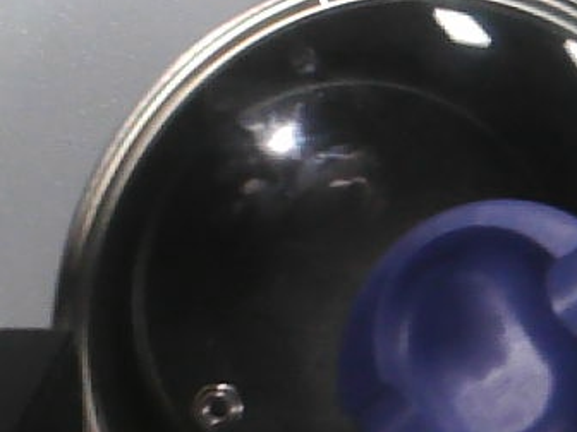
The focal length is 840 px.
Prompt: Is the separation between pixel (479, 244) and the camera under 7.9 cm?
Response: No.

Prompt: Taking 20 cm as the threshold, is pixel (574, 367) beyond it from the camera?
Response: No.

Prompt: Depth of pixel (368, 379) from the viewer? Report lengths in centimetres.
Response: 15.3 cm.

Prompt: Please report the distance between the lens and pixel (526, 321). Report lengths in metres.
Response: 0.152 m.

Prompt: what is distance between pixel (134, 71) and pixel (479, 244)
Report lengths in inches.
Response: 6.5 in.

